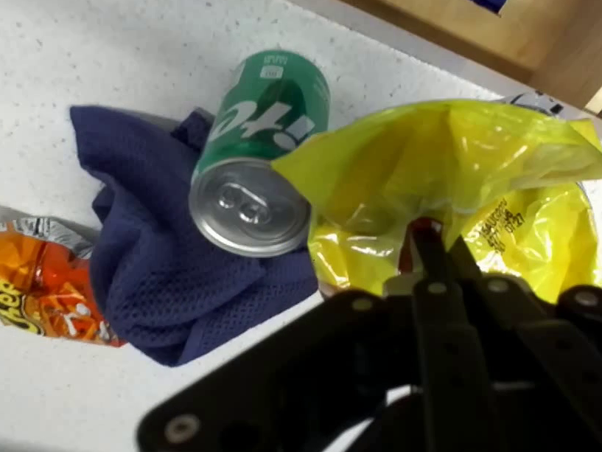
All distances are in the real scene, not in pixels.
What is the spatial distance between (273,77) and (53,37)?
0.121 m

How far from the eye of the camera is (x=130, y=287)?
12.07 inches

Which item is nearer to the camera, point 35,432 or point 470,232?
point 470,232

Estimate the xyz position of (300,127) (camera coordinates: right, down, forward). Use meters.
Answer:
(0.000, -0.044, 0.243)

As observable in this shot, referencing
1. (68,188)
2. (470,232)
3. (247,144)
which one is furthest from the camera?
(68,188)

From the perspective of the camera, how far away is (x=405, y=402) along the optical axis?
3.74 inches

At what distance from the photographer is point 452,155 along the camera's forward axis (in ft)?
0.493

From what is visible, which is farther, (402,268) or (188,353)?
(188,353)

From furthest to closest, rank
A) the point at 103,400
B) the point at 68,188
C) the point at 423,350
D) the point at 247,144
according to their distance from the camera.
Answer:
the point at 103,400
the point at 68,188
the point at 247,144
the point at 423,350

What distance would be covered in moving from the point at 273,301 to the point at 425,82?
156 mm

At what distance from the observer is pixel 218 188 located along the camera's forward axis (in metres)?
0.222

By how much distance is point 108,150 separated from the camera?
1.030ft

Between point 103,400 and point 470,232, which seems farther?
point 103,400

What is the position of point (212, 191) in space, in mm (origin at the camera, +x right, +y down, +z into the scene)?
(-36, -14, 223)

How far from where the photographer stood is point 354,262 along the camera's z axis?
0.172m

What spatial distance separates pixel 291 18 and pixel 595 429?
249 mm

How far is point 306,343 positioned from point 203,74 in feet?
0.747

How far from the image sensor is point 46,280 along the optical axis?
361 mm

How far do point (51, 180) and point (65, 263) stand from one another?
0.054 m

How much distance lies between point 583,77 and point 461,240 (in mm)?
316

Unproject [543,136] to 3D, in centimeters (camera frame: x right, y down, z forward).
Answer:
(6.9, -2.6, 14.8)

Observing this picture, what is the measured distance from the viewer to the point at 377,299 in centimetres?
12.4

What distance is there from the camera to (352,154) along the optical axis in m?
0.160
